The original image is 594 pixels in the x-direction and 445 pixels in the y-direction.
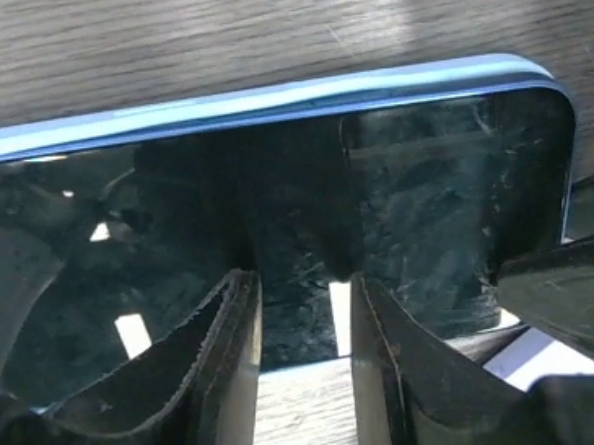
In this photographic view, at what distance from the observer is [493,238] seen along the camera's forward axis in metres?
0.156

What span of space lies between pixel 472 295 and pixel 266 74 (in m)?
0.077

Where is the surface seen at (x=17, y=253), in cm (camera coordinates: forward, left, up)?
(14.1, 6.1, -0.7)

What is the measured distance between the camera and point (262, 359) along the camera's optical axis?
169mm

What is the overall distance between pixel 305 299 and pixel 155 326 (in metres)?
0.037

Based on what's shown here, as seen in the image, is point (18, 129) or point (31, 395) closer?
point (18, 129)

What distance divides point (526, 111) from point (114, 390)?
105 millimetres

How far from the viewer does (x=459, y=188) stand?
0.147 m

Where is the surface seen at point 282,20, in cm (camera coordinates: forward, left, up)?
(13.9, 0.3, 4.4)

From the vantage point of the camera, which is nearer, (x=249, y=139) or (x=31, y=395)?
(x=249, y=139)

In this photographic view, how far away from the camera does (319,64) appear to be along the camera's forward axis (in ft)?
0.476

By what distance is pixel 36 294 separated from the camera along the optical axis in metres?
0.147

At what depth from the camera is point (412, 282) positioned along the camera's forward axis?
0.161 metres

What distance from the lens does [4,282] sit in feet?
0.474

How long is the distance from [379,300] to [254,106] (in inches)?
1.93

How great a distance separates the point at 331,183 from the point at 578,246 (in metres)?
0.056

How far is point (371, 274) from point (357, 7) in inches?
2.49

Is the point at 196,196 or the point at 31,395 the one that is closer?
the point at 196,196

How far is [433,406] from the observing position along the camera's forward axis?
0.233 ft

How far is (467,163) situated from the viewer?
14.4cm

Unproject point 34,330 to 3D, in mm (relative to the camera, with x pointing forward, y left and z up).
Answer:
(152, 61, -25)
